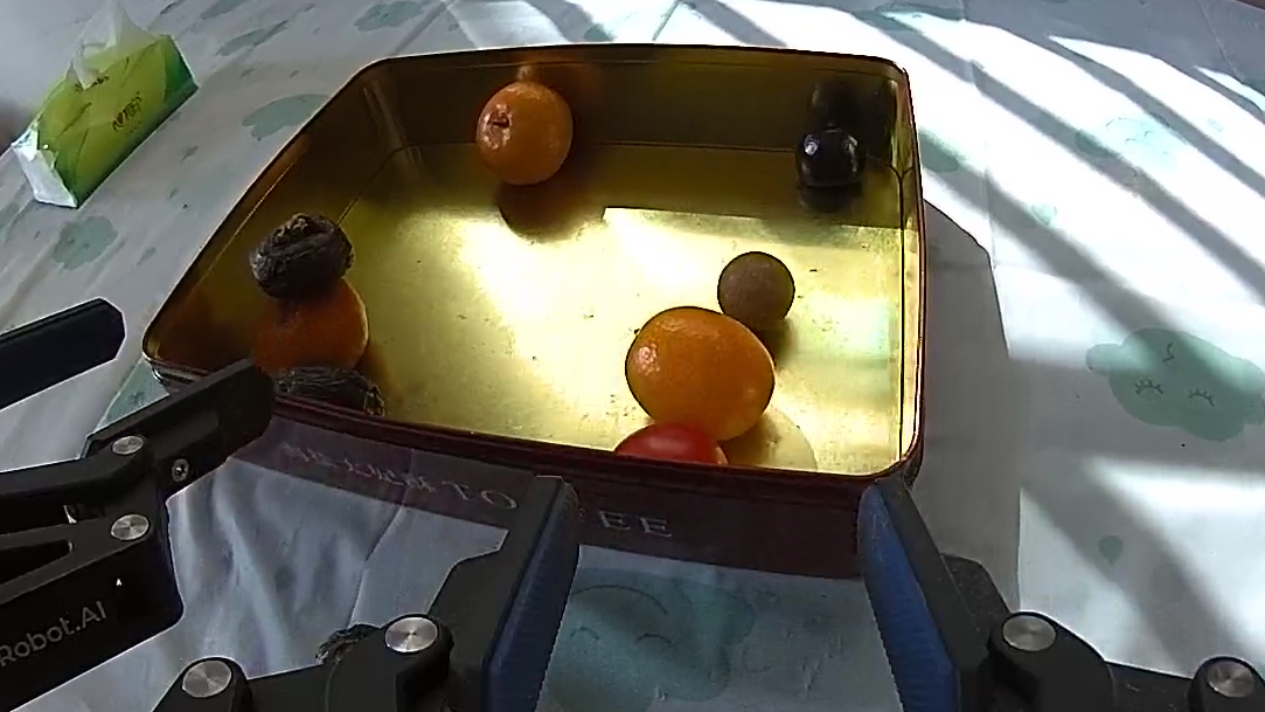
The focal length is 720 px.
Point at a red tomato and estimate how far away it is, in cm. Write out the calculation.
Location: (685, 437)
Endpoints: (626, 437), (718, 446)
Apparent size = √((718 − 626)² + (446 − 437)²) = 92 px
Real size ≈ 2.3 cm
Distance = focal length × real size ÷ apparent size = 720 × 2.3 ÷ 92 = 18.0 cm
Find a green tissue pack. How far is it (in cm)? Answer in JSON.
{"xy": [126, 78], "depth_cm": 35.1}
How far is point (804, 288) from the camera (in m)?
0.24
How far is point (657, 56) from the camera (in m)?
0.27
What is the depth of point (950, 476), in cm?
19.1
